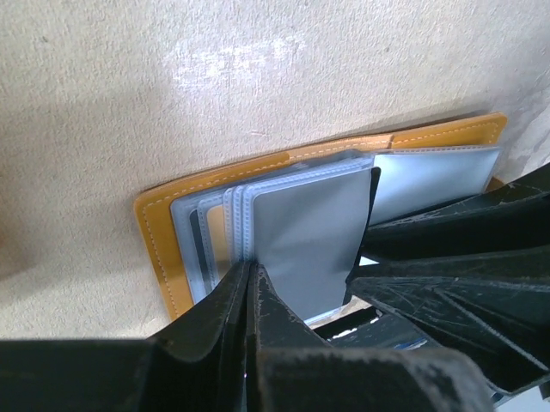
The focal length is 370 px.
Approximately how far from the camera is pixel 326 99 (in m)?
0.132

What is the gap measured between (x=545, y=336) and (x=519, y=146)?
0.355ft

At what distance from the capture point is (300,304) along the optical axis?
0.175 m

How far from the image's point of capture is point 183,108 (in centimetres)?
11.2

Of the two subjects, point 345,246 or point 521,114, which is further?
point 521,114

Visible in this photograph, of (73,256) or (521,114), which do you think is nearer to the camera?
(73,256)

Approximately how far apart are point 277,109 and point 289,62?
0.016 m

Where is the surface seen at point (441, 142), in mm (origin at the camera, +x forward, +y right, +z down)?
(164, 73, -28)

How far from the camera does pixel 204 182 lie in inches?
5.03

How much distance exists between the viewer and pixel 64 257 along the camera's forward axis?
12.6 cm

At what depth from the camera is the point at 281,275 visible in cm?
15.9

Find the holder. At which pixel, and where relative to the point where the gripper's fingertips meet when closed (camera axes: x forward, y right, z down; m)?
(156, 225), offset (-0.019, -0.031, -0.019)

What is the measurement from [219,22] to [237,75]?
16mm

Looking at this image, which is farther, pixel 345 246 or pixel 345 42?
pixel 345 246

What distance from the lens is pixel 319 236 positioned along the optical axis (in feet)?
0.508

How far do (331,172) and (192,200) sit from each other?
0.053m

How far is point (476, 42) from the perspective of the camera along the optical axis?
0.145m

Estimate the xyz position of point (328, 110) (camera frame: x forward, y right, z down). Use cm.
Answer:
(13.5, 1.9, -3.5)
